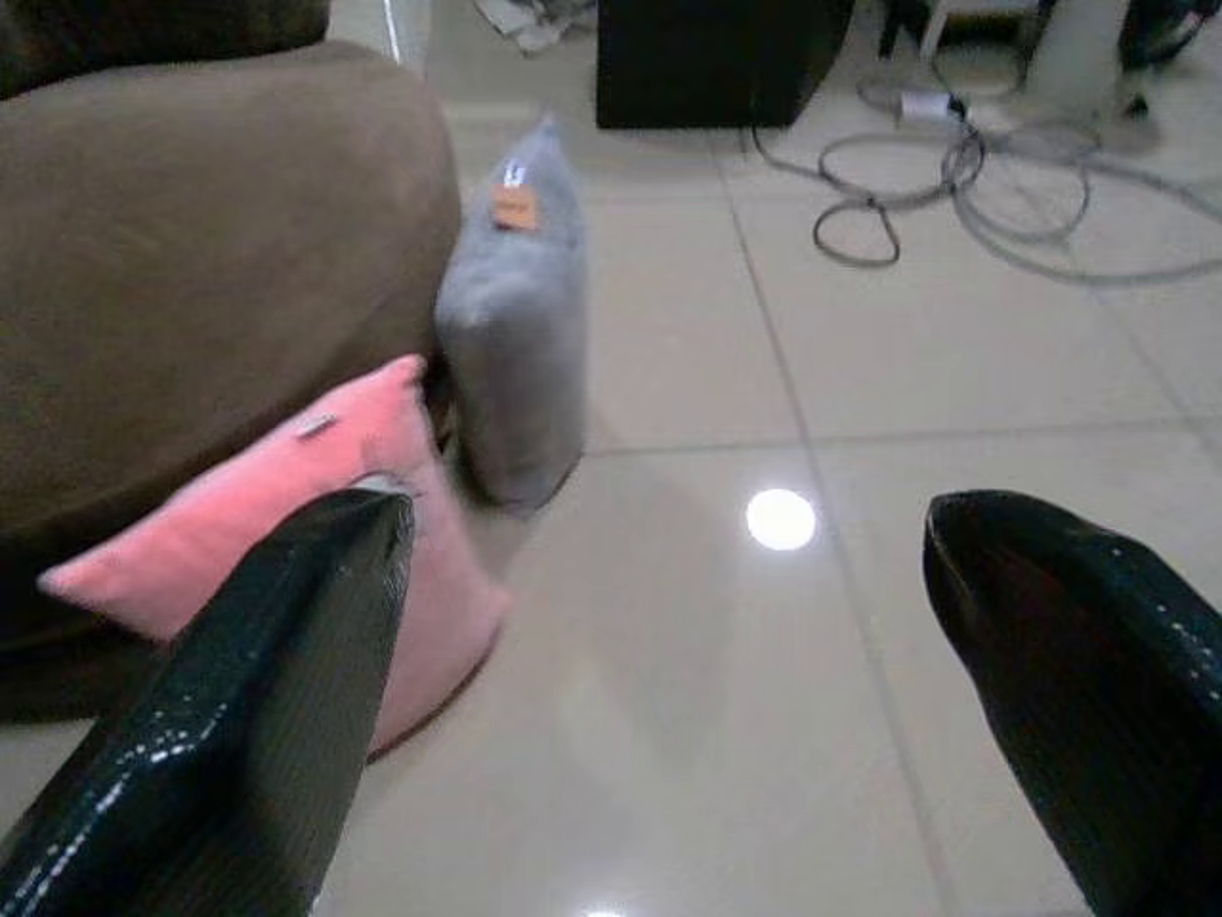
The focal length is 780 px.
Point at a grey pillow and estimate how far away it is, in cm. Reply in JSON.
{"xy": [512, 325], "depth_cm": 64.5}
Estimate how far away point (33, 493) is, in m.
0.51
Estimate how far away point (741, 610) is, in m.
0.87
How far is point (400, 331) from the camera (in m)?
0.72
